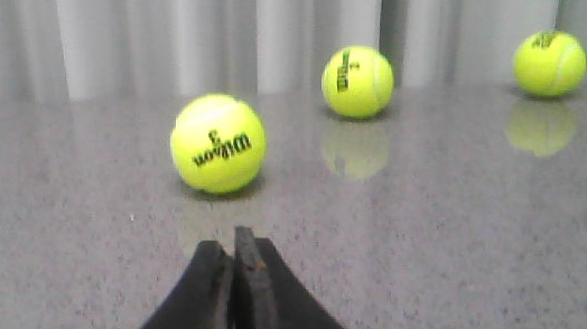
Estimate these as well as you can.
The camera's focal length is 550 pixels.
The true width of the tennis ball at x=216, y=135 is 6.5cm.
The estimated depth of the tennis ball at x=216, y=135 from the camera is 37.0cm.
